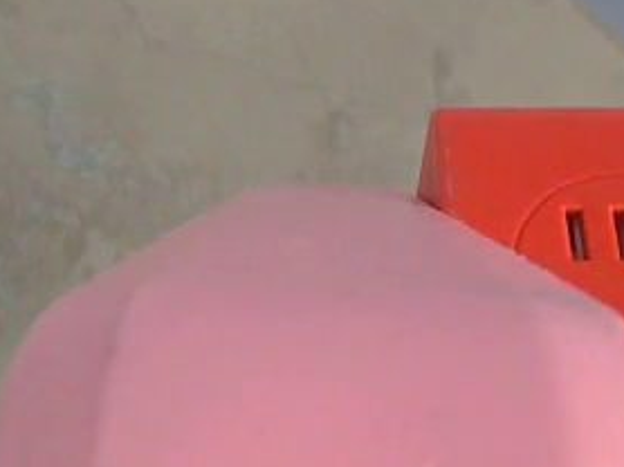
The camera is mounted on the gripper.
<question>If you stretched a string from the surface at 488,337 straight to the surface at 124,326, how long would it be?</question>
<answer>Looks like 2.6 centimeters.</answer>
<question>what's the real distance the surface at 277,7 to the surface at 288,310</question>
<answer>roughly 46.2 centimeters</answer>
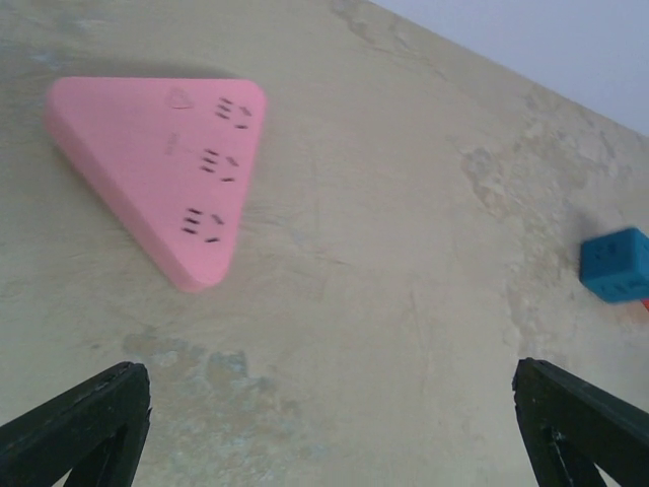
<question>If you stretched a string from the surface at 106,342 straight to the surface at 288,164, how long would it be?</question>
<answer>Looks like 17.7 centimeters.</answer>
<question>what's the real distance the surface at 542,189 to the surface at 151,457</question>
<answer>roughly 47.9 centimeters</answer>
